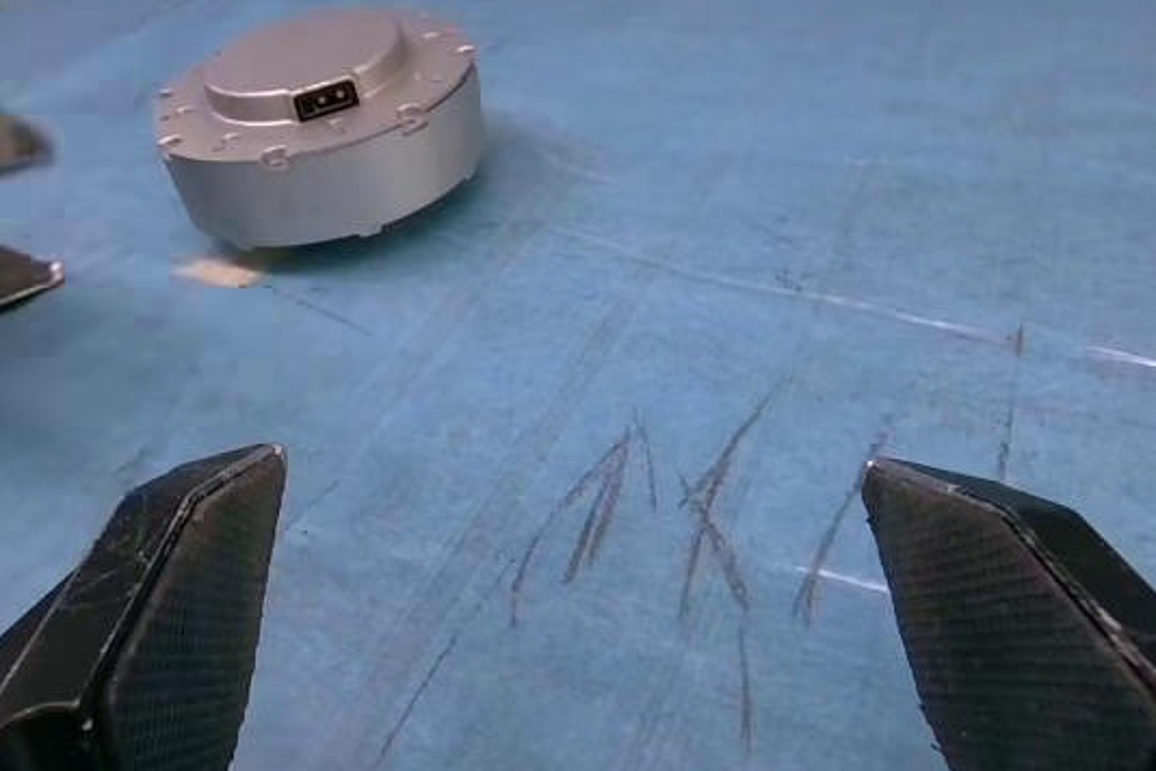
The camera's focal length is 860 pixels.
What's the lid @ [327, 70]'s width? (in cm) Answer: 8.4 centimetres
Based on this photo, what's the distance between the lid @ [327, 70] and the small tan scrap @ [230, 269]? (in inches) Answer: 2.4 inches
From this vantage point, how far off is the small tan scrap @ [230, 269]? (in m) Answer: 0.238 metres
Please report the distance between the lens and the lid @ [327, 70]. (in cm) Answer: 21.8 centimetres
